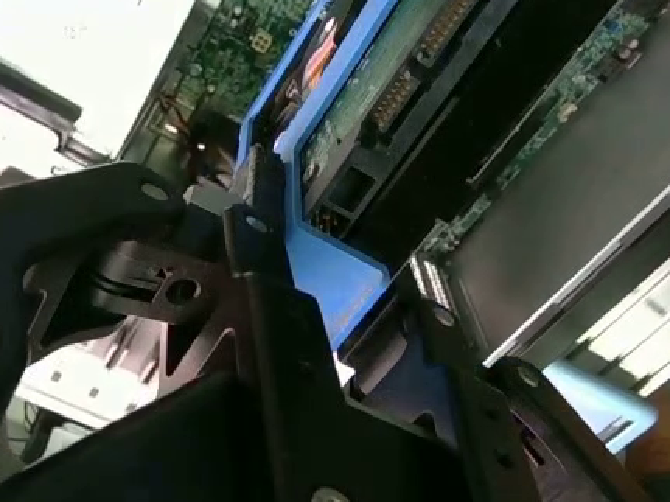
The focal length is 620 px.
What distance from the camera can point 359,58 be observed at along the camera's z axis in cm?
15.3

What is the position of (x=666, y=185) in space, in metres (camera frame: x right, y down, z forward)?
(0.158, -0.031, 0.311)

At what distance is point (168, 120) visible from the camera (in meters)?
0.39

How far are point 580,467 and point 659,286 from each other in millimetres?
499

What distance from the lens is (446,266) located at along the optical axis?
49.5 centimetres

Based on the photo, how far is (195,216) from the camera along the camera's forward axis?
0.382 feet

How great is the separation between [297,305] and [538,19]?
76mm

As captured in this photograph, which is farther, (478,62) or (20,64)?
(20,64)

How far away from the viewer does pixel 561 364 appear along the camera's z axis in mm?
552

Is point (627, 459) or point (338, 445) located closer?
point (338, 445)

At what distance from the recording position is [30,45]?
0.26 meters

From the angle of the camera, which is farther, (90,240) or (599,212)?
(599,212)

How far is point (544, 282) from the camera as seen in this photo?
0.36 metres

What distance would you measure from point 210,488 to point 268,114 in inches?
6.78

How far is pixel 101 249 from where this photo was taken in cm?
9.8

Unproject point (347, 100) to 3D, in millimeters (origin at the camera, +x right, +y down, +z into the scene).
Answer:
(3, -37, 152)
